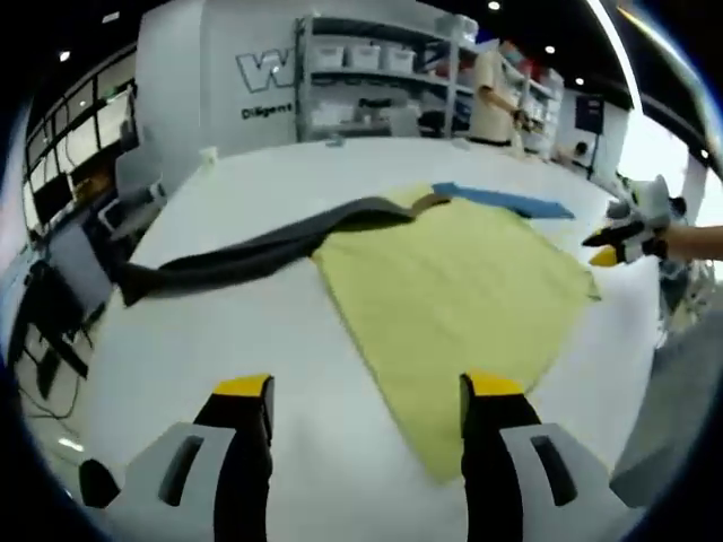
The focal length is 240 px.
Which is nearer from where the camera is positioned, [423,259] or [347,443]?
[347,443]

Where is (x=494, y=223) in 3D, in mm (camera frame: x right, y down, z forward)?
(209, -80, 353)

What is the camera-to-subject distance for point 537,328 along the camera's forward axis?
195mm

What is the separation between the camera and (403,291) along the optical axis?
0.229 meters

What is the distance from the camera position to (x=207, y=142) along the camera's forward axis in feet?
5.813

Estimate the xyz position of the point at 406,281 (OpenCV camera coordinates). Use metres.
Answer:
(0.039, 0.010, 0.240)

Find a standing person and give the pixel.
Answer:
[494,96]

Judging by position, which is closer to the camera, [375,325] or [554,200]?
[375,325]

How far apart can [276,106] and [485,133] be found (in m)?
1.830

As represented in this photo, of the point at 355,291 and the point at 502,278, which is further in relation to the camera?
the point at 502,278

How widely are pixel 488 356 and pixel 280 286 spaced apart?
0.207m

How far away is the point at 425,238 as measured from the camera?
0.303 metres

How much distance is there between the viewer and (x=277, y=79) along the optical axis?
1.547 meters

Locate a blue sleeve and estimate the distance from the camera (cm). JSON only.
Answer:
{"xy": [503, 201], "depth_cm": 43.7}

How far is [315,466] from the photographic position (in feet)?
0.368

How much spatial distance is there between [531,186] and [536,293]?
22.33 inches

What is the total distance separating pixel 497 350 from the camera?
0.586 ft

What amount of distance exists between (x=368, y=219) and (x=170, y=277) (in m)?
0.276

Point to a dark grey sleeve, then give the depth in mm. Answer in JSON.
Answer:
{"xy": [249, 254], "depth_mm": 260}

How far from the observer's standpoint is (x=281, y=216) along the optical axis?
351 millimetres

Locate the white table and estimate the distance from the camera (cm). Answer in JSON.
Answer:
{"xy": [226, 350], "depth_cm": 17.3}
